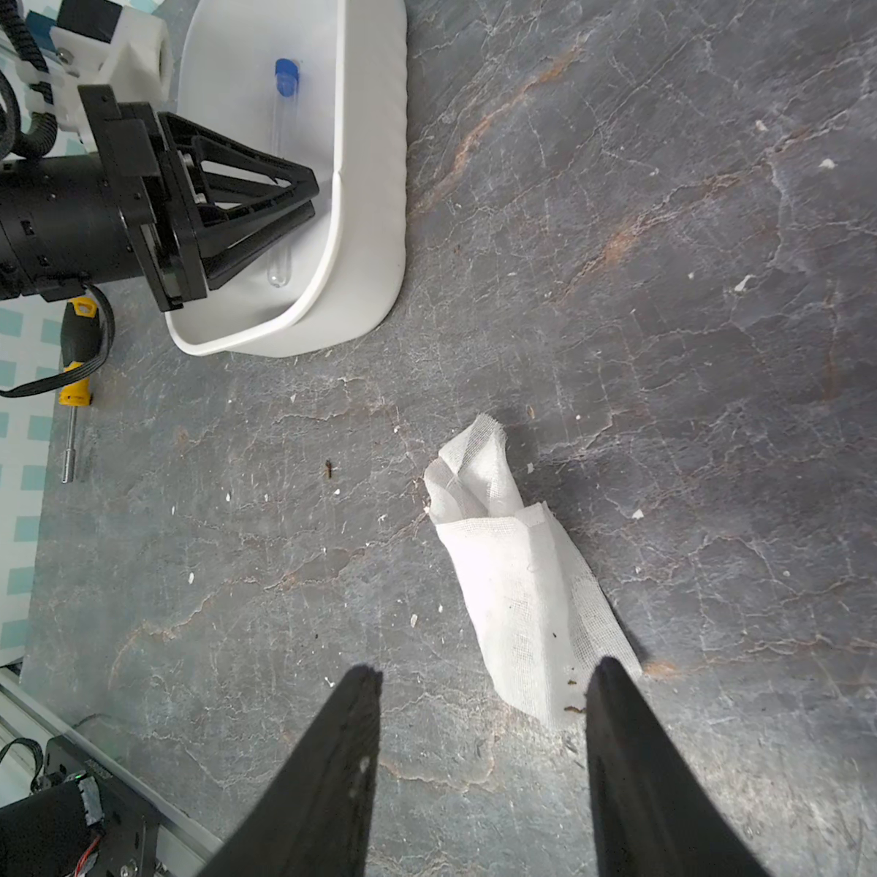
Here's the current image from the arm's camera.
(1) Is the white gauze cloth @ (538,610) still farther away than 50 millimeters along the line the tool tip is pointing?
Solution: yes
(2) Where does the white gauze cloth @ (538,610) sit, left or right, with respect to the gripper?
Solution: right
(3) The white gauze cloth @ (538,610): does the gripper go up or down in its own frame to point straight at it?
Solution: down
